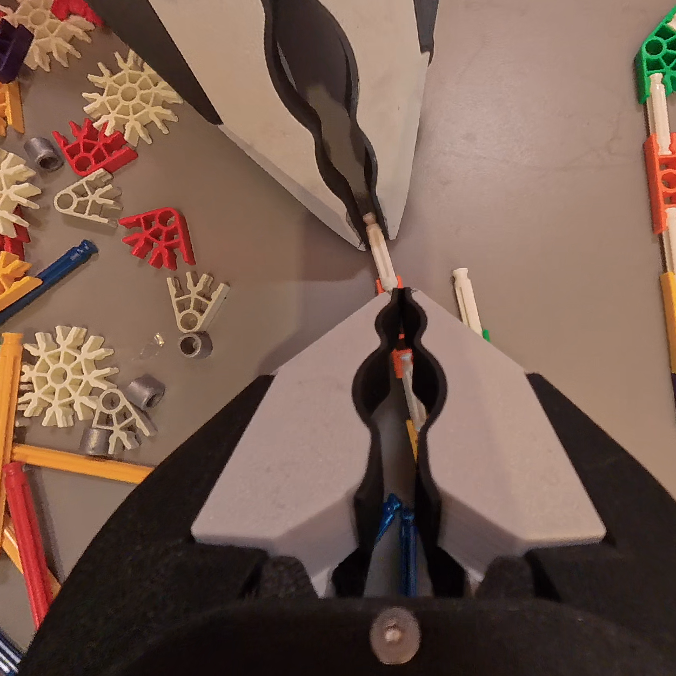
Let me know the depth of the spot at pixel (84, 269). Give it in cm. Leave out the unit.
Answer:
19.1
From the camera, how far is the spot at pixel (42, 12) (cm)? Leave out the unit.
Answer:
19.8
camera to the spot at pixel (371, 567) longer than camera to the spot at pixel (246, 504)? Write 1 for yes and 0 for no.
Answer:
1
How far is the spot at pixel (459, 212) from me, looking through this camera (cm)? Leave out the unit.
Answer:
16.6
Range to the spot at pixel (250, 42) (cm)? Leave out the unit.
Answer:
11.4
